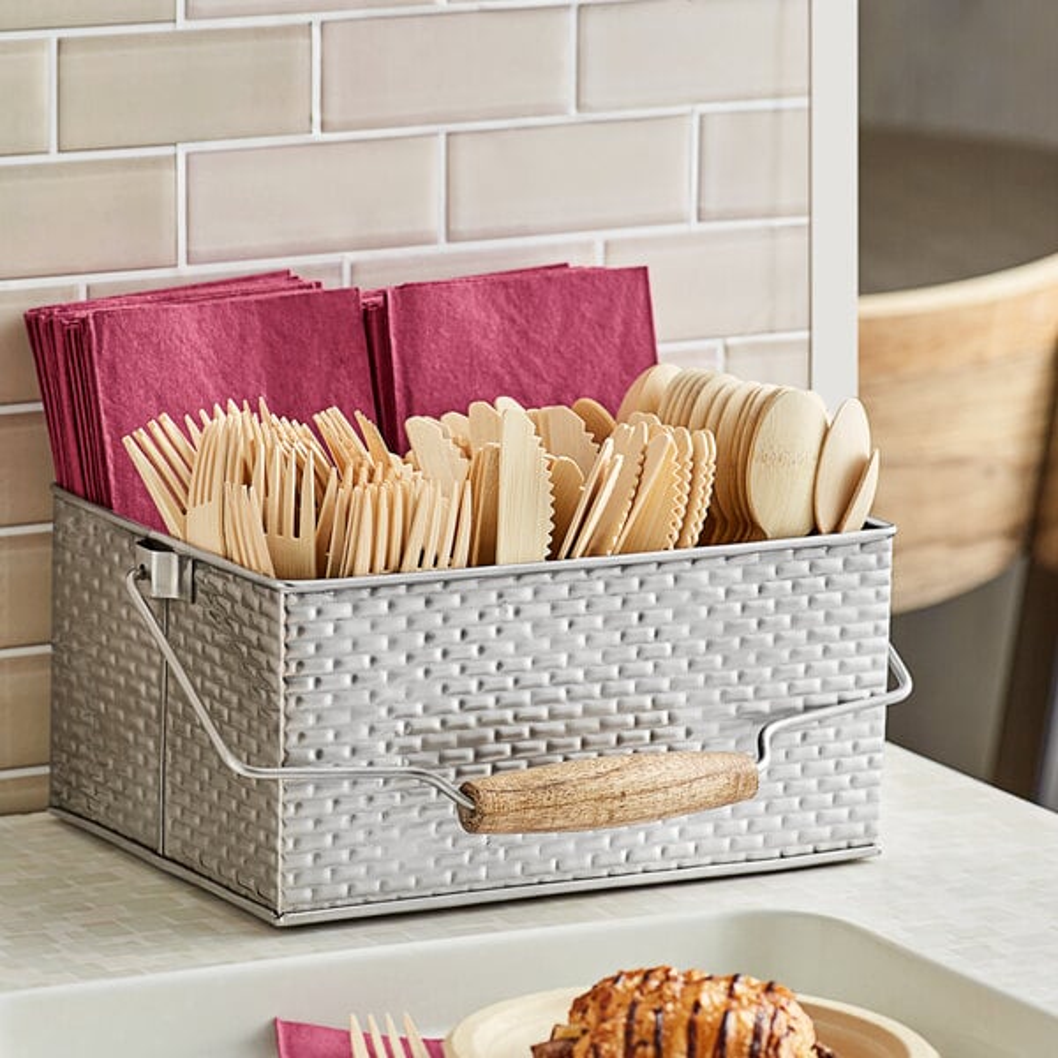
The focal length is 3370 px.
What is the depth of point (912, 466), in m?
1.71
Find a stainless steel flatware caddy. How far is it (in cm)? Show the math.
Position in the image: (454, 702)
Edges: (59, 723), (905, 695)
Span in the image = sqrt((905 - 59)^2 + (723 - 695)^2) = 846 px
Physical span: about 33.7 cm
Depth = focal length * physical span / span in the image = 3370 * 33.7 / 846 = 134.2 cm
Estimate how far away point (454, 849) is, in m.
1.33
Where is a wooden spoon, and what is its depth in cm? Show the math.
Position in the image: (785, 464)
Edges: (774, 538), (796, 390)
Span in the image = sqrt((796 - 774)^2 + (538 - 390)^2) = 150 px
Physical span: about 6.1 cm
Depth = focal length * physical span / span in the image = 3370 * 6.1 / 150 = 137.0 cm
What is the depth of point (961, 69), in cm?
170.6
